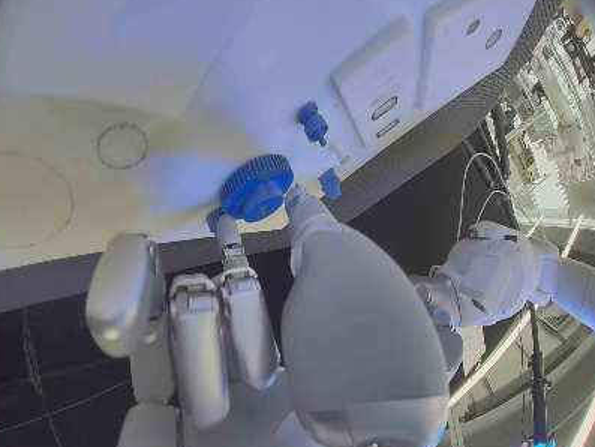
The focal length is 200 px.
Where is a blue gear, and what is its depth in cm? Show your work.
Position in the image: (257, 186)
Edge pixels: (222, 206), (291, 172)
Size in pixels = sqrt((291 - 222)**2 + (206 - 172)**2) = 77 px
Real size ~ 5.4 cm
Distance = focal length * real size / size in pixels = 200 * 5.4 / 77 = 14.0 cm
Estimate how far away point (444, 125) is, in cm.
24.1
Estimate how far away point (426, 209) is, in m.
0.599
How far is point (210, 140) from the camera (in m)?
0.095
